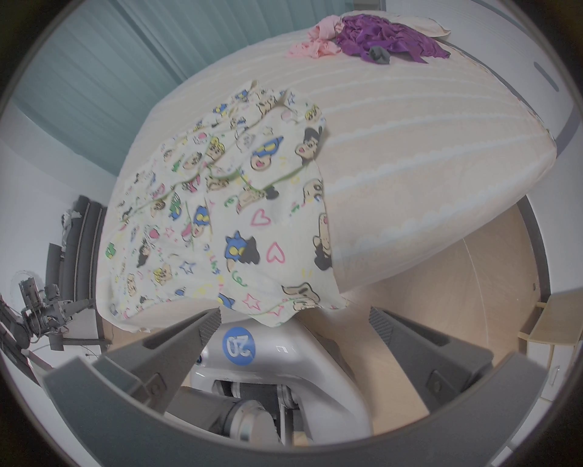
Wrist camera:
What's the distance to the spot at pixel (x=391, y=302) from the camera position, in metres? 0.474
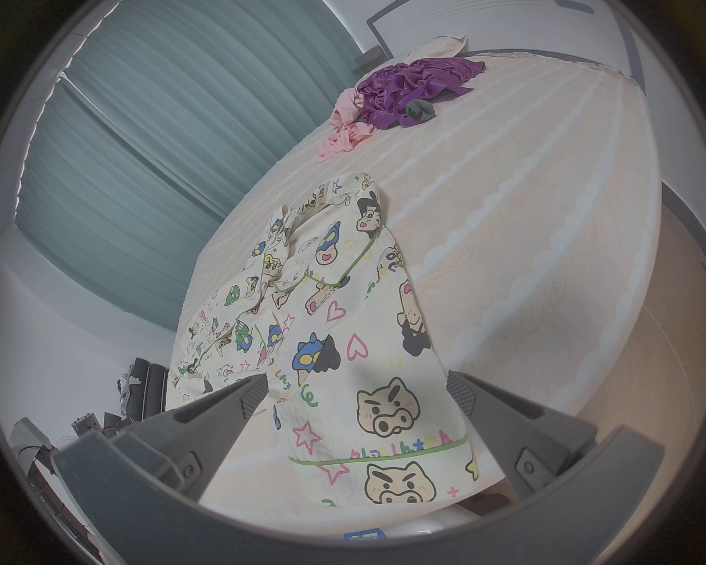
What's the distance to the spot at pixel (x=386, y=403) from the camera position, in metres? 0.126
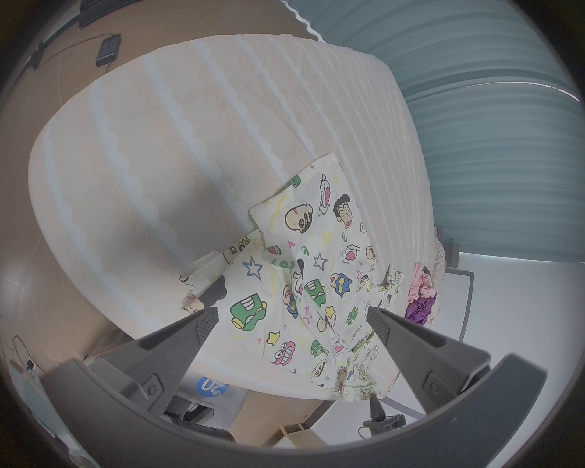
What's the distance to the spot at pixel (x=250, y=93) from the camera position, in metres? 0.170
